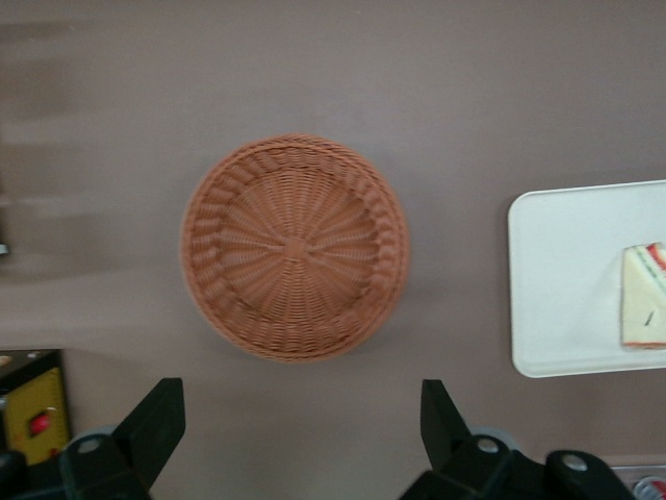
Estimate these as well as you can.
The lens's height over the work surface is 0.567m.
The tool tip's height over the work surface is 0.411m.
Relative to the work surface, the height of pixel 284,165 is 0.019m.
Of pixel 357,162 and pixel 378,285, pixel 378,285 is lower.
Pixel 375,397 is 0.000m above the work surface.
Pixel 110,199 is 0.000m above the work surface.
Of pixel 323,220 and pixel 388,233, pixel 323,220 is lower.
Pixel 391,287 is 0.056m above the work surface.
